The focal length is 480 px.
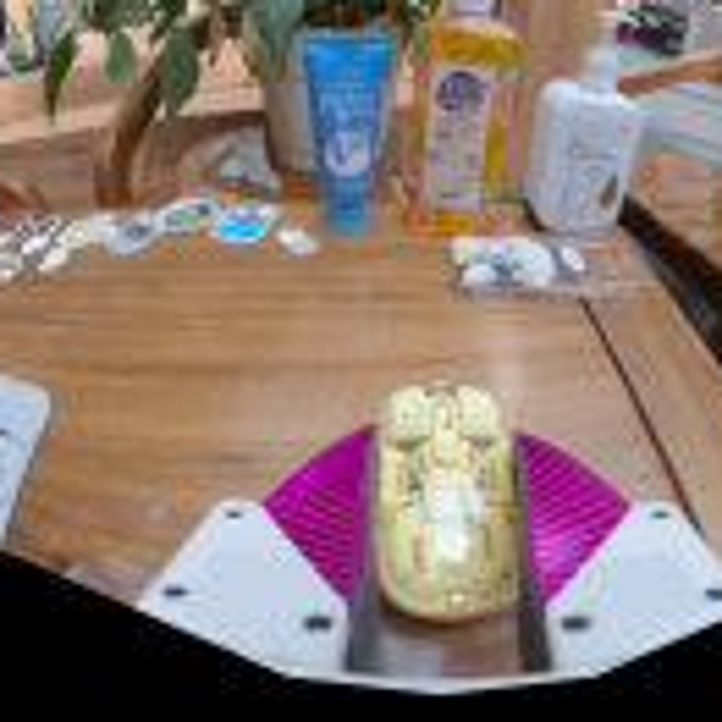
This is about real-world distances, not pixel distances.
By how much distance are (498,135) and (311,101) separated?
0.15 meters

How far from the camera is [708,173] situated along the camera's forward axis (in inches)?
36.15

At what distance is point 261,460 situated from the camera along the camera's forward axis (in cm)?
25.0

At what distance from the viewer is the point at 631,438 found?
0.25 metres

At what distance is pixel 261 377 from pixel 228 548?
0.649 feet

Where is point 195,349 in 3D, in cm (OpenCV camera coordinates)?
(-10.9, -0.3, 30.4)

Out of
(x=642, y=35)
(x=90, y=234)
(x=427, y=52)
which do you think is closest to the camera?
(x=427, y=52)

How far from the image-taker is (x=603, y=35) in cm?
28.1

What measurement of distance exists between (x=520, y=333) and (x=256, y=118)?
4.079ft

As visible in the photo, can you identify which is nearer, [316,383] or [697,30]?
[316,383]

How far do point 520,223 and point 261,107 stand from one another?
45.12 inches

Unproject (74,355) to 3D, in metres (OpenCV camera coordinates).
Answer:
(-0.204, 0.008, 0.297)

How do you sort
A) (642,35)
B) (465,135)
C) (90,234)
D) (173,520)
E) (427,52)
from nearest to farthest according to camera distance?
(173,520)
(427,52)
(465,135)
(90,234)
(642,35)

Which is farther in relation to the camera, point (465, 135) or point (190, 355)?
point (465, 135)

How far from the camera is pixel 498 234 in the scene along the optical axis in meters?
0.40

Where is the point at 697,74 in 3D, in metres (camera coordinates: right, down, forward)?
(0.858, -0.708, 0.852)

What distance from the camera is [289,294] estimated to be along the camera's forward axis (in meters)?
0.34

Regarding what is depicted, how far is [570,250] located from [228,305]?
271 millimetres

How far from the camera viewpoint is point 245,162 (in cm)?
91.6

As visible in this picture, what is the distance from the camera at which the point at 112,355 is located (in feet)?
0.98

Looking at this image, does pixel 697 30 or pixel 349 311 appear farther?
pixel 697 30

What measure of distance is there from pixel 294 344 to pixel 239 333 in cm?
4.0

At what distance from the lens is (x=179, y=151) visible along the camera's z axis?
4.416 ft
